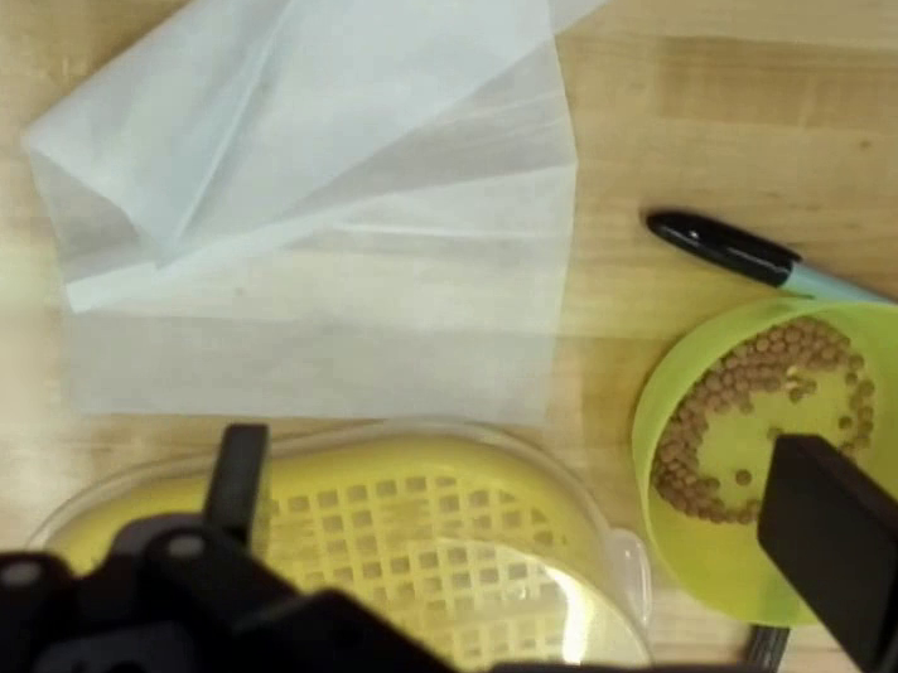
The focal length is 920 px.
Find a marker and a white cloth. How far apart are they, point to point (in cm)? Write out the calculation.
Marker: at (732, 247), depth ≈ 32.2 cm
White cloth: at (328, 168), depth ≈ 31.6 cm
Offset in the image plane ≈ 14.3 cm
Depth offset = 32.2 - 31.6 = 0.6 cm
Total distance = sqrt(offset in the image plane^2 + depth offset^2) = sqrt(14.3^2 + 0.6^2) = 14.3 cm
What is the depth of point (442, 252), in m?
0.329
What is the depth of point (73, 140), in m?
0.309
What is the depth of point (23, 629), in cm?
9.7
